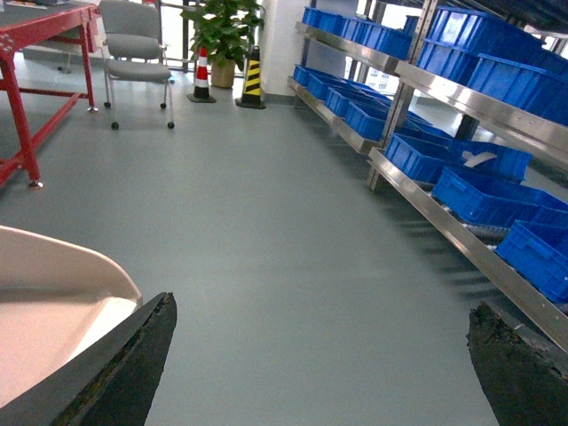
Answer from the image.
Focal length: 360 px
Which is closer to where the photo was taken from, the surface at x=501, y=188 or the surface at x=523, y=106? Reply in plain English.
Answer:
When the surface at x=501, y=188 and the surface at x=523, y=106 are compared by distance to the camera, the closer is the surface at x=523, y=106.
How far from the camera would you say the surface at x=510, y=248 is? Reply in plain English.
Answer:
Looking through the camera, the surface at x=510, y=248 is about 157 cm away.
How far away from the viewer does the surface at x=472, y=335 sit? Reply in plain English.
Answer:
From the viewpoint of this photo, the surface at x=472, y=335 is 10 cm away.
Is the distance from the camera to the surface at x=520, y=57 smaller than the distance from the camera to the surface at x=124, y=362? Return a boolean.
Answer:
false
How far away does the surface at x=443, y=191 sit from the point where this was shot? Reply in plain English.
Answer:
The surface at x=443, y=191 is at a depth of 197 cm.
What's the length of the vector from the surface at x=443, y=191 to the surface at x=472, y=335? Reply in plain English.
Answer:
Taking depth into account, the surface at x=443, y=191 and the surface at x=472, y=335 are 205 cm apart.
